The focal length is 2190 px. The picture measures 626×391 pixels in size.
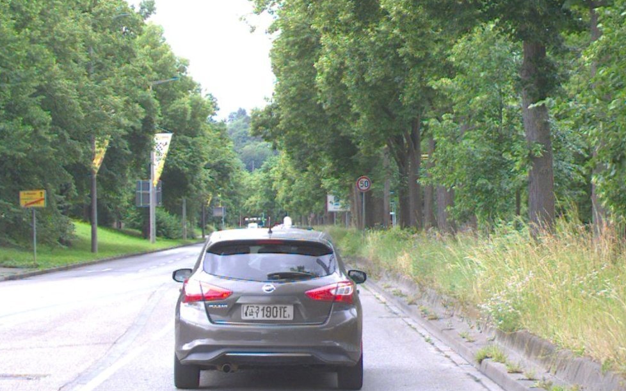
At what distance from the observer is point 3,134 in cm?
7720

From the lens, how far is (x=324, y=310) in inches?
767

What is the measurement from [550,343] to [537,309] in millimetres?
1904

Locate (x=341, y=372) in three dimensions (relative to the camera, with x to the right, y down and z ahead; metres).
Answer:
(0.26, 1.62, 20.10)

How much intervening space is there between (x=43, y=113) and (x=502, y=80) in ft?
114

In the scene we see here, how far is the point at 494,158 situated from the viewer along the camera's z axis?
158ft

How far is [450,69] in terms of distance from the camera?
53.9 metres

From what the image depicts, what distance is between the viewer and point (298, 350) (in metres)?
19.3

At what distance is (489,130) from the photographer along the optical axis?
56.2 m

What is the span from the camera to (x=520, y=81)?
4840cm

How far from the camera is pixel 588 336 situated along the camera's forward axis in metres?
20.4

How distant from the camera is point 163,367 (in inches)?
929

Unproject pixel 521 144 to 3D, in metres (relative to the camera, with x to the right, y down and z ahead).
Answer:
(4.62, -1.13, 48.70)

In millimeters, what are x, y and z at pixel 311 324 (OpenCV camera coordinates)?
(-13, 1140, 19424)
